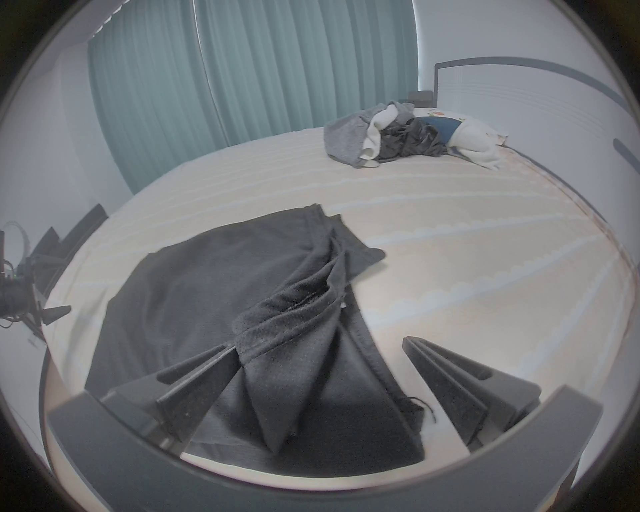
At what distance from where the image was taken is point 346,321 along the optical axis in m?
0.114

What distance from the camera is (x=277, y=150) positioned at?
555 mm

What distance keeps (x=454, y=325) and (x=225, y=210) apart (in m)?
0.330

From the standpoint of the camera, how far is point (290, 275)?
0.381 feet

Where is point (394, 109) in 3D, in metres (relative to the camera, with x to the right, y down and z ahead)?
(0.161, -0.316, 0.284)

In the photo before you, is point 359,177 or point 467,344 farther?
point 359,177

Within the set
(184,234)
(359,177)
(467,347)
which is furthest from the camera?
(359,177)

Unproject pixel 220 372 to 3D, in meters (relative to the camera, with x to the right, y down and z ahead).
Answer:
(-0.047, 0.055, 0.065)

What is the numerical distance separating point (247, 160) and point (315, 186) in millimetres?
398

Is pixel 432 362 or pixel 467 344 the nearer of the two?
pixel 432 362

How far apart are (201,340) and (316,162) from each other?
0.395 m

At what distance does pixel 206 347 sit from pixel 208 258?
0.268ft

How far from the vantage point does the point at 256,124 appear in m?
1.198

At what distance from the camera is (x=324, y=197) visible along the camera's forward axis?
24.3cm

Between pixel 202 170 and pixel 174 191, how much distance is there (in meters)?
0.184

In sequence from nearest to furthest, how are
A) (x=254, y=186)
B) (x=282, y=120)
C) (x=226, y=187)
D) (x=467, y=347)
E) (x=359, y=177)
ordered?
1. (x=467, y=347)
2. (x=359, y=177)
3. (x=254, y=186)
4. (x=226, y=187)
5. (x=282, y=120)

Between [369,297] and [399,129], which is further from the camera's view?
[399,129]

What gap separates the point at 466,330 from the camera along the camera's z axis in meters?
0.095

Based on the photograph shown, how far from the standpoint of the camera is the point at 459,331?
9.6 cm

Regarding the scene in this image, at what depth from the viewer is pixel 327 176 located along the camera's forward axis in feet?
0.986

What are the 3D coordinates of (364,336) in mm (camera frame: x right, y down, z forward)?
(29, 53, 107)

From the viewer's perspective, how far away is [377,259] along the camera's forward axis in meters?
0.135

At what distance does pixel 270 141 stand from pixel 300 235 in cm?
90.4
